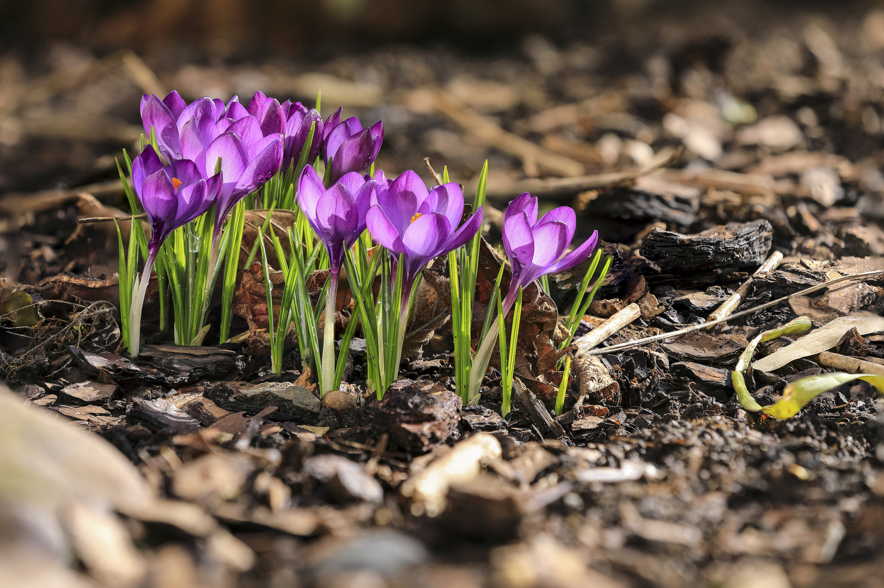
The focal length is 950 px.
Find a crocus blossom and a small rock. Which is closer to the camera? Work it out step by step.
Crocus blossom: pixel (166, 212), depth: about 43.0 cm
Small rock: pixel (374, 555), depth: about 31.3 cm
Depths: 31.3 < 43.0
Closer to the camera: small rock
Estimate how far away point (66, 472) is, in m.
0.33
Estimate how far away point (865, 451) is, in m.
0.40
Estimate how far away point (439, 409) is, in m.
0.41
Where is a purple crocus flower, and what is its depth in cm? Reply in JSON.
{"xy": [335, 234], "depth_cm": 41.7}
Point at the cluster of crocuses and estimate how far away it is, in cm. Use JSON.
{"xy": [331, 209], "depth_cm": 40.9}
